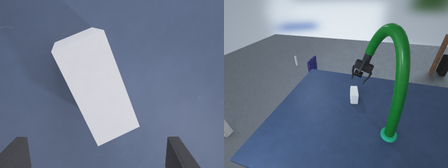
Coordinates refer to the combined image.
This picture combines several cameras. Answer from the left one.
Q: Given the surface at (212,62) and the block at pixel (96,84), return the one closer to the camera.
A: The block at pixel (96,84).
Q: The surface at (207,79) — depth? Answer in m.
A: 0.329 meters.
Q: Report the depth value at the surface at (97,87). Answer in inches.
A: 7.8 inches.
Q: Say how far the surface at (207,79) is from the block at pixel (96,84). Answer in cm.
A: 22.2 centimeters.
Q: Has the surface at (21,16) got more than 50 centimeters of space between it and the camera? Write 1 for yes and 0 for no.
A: 0
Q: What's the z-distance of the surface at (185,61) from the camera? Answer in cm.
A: 30.9 centimeters.
